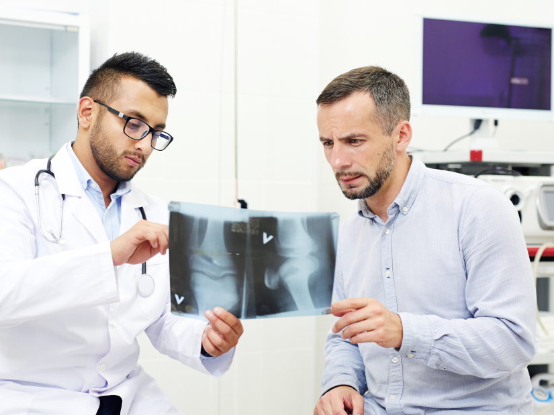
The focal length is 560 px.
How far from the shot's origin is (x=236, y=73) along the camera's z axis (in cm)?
228

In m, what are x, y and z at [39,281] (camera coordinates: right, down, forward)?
(-0.46, 0.14, 1.05)

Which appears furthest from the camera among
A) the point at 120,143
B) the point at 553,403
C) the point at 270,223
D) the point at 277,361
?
the point at 277,361

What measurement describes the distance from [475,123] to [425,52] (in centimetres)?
39

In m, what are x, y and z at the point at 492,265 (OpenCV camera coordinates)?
(0.45, 0.12, 1.21)

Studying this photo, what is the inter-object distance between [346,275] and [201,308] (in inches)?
21.1

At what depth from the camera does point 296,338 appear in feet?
7.98

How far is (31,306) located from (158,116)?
587mm

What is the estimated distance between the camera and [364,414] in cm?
134

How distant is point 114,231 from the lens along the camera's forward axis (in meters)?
1.45

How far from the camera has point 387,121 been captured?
1.32 m

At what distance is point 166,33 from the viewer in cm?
219

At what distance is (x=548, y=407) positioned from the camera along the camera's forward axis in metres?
1.99

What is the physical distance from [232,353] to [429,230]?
55 centimetres

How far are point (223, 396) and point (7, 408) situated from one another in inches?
49.6

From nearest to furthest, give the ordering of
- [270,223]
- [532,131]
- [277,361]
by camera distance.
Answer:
[270,223] → [277,361] → [532,131]

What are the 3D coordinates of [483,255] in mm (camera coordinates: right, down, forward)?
(438, 103, 1221)

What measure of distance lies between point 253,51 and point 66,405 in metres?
1.64

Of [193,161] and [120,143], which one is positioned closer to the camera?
[120,143]

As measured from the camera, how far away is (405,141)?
4.51ft

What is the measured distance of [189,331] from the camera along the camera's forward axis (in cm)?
138

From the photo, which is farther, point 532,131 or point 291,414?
point 532,131

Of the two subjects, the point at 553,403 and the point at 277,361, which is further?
the point at 277,361
